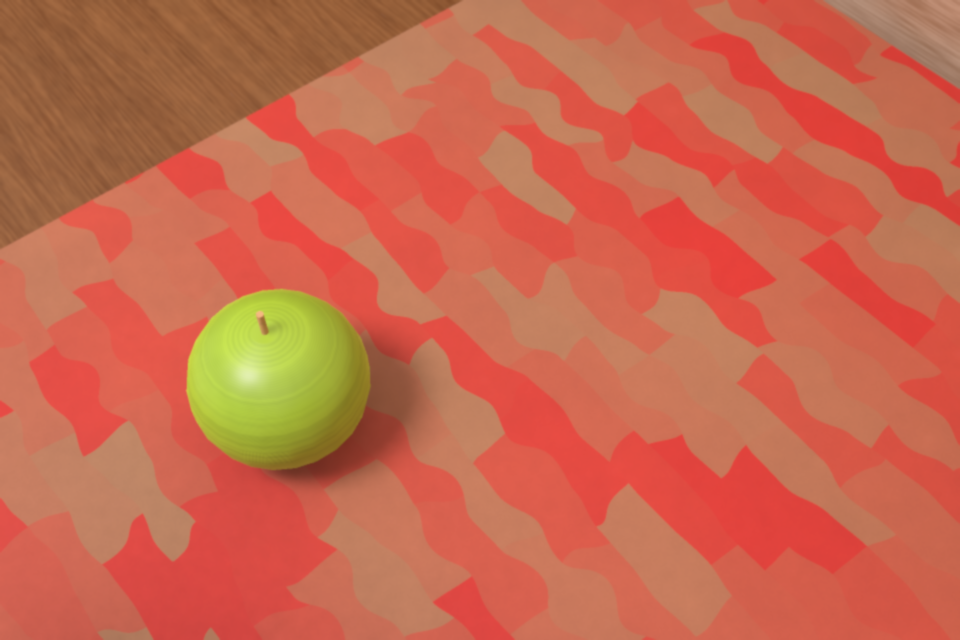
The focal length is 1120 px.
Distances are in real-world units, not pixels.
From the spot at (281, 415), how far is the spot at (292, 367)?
about 1.6cm
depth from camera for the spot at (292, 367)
about 36.5cm
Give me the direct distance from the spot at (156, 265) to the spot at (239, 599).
about 15.3cm
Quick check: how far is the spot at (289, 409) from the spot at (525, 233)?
about 14.6cm
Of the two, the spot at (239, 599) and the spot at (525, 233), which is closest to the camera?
the spot at (239, 599)
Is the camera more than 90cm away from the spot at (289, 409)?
no
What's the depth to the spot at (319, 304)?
about 38.6cm
